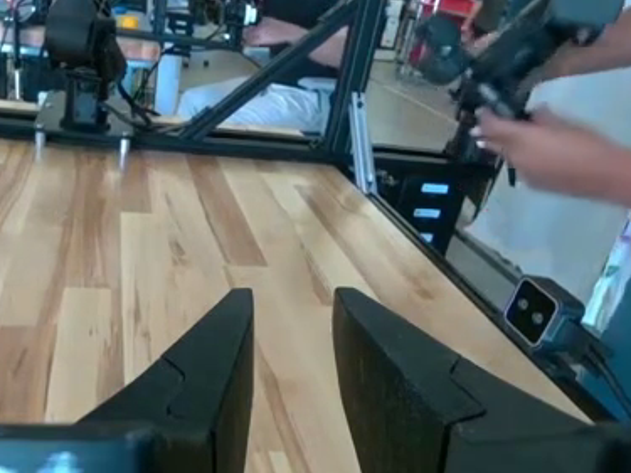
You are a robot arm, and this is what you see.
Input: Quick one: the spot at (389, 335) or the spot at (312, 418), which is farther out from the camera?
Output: spot at (312, 418)
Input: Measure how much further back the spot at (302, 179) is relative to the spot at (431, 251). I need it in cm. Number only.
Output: 12.7
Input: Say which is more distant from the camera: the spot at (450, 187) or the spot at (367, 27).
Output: spot at (450, 187)
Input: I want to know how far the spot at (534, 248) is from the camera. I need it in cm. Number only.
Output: 288.0
